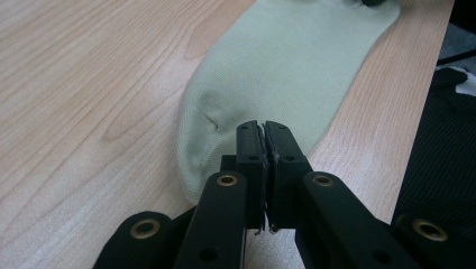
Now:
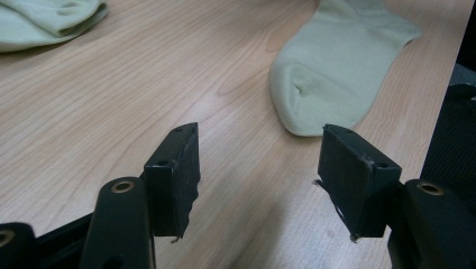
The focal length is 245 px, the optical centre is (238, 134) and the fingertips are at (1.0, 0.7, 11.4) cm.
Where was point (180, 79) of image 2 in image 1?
[47, 120]
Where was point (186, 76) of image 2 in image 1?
[58, 115]
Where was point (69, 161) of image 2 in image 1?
out of view
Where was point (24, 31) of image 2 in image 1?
out of view
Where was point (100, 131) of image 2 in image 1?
out of view
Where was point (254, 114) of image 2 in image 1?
[156, 168]
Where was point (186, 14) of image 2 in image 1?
[69, 7]
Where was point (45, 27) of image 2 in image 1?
out of view
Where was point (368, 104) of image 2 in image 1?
[320, 133]
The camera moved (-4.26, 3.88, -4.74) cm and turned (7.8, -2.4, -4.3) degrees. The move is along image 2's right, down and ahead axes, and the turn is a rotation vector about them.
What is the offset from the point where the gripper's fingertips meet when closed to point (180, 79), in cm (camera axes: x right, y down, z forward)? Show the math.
Match in image 1: (47, 120)
Lens distortion: small
With the camera's turn undone = (47, 120) rotated by (-7.8, 2.4, 4.3) degrees = (64, 140)
Parallax in x = 64 - 180 = -116 px
Pixels from centre = 64 - 238 = -174 px
Depth = (focal length × move right - pixels from centre × move ahead) / parallax = (245 × (-4.26) - (-174) × (-4.74)) / (-116) = (-1043.7 - 824.76) / (-116) = -1868.46 / (-116) = 16.1 cm
Right of the camera = (x - centre x) × depth / focal length = (180 - 238) × 16.1 / 245 = -3.8 cm
Down from the camera = (y - centre y) × depth / focal length = (79 - 134) × 16.1 / 245 = -3.6 cm
Offset = (right, down, depth) - fingertips = (-3.8, -3.6, 16.1) - (1.0, 0.7, 11.4) = (-4.8, -4.3, 4.7) cm
Between the fingers? no
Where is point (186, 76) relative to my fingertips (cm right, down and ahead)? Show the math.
Match in image 1: (58, 115)
Lens distortion: small
With the camera's turn undone = (58, 115) rotated by (-7.8, 2.4, 4.3) degrees = (75, 136)
Parallax in x = 75 - 186 = -111 px
Pixels from centre = 75 - 238 = -163 px
Depth = (focal length × move right - pixels from centre × move ahead) / parallax = (245 × (-4.26) - (-163) × (-4.74)) / (-111) = (-1043.7 - 772.62) / (-111) = -1816.32 / (-111) = 16.4 cm
Right of the camera = (x - centre x) × depth / focal length = (186 - 238) × 16.4 / 245 = -3.5 cm
Down from the camera = (y - centre y) × depth / focal length = (76 - 134) × 16.4 / 245 = -3.9 cm
Offset = (right, down, depth) - fingertips = (-3.5, -3.9, 16.4) - (1.0, 0.7, 11.4) = (-4.5, -4.6, 5.0) cm
Between the fingers? no
